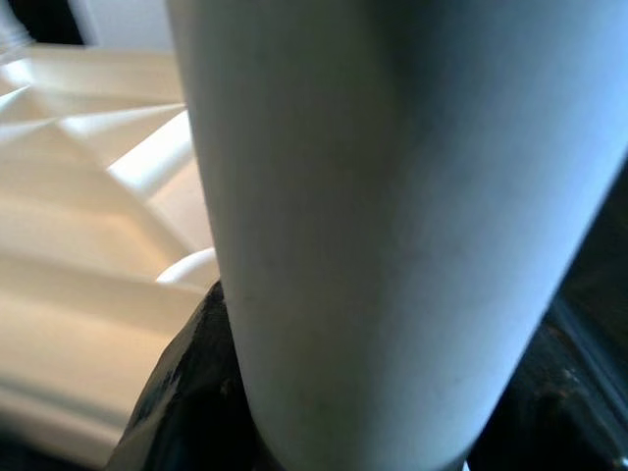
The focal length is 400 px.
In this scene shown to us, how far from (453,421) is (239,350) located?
0.031 metres

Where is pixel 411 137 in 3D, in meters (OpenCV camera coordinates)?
(0.010, -0.009, 0.040)

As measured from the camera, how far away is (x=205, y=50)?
0.043 metres

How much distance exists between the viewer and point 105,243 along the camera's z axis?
176 millimetres

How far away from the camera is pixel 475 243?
0.046 meters

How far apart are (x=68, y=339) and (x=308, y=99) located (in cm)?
13.7

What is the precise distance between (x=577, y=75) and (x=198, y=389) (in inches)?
2.34

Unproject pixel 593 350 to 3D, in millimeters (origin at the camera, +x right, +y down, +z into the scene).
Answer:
(41, 18, 58)

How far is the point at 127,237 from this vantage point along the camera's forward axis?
17.9 centimetres

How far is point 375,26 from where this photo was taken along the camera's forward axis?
0.036m

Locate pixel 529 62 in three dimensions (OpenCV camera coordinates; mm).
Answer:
(20, -15, 36)

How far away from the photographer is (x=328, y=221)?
47mm

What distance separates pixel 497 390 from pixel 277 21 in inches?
2.13

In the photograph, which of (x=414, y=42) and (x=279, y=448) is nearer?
(x=414, y=42)

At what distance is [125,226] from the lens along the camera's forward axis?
186 millimetres

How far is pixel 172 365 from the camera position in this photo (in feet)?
0.198

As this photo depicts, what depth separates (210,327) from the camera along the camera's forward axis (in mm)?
64

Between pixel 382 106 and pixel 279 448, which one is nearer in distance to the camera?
pixel 382 106

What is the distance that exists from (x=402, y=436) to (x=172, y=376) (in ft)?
0.112

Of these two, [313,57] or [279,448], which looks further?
[279,448]
